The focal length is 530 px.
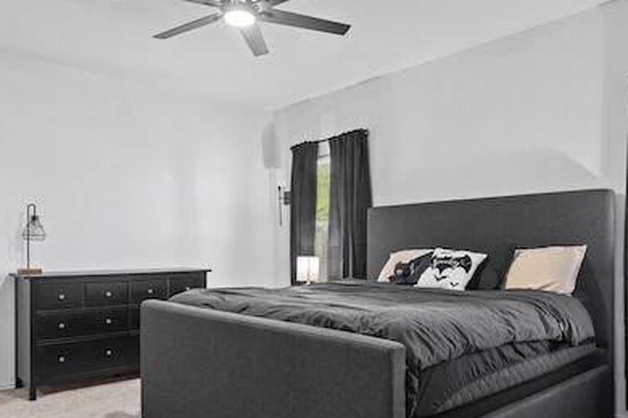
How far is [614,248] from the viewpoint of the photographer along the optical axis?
3.29 metres

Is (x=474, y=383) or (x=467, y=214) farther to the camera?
(x=467, y=214)

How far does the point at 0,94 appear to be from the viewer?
4286 millimetres

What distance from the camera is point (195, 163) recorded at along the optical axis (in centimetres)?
548

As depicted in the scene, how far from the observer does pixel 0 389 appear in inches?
161

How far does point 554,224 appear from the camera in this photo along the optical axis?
3519 millimetres

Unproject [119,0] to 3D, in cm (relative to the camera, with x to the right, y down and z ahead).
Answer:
(-123, -132, 344)

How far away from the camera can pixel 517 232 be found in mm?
3702

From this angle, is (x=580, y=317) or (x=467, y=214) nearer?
(x=580, y=317)

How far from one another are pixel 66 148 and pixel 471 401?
398cm

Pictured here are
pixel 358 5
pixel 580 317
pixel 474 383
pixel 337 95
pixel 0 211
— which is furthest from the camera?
pixel 337 95

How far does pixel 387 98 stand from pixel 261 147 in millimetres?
1763

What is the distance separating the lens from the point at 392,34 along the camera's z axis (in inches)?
158

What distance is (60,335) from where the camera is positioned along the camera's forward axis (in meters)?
3.95

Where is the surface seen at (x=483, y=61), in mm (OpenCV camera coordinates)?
(1323, -1139, 4172)

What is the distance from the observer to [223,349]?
2415 mm

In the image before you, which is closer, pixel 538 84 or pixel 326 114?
pixel 538 84

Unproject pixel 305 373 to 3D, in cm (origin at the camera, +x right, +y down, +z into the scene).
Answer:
(-3, 63, 198)

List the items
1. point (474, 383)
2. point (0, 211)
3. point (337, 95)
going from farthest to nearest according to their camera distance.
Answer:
point (337, 95) → point (0, 211) → point (474, 383)

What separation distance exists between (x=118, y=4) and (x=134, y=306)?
7.50 ft

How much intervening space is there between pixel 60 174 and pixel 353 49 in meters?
2.70

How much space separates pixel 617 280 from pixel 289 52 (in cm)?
294

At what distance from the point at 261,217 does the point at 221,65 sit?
6.40 ft
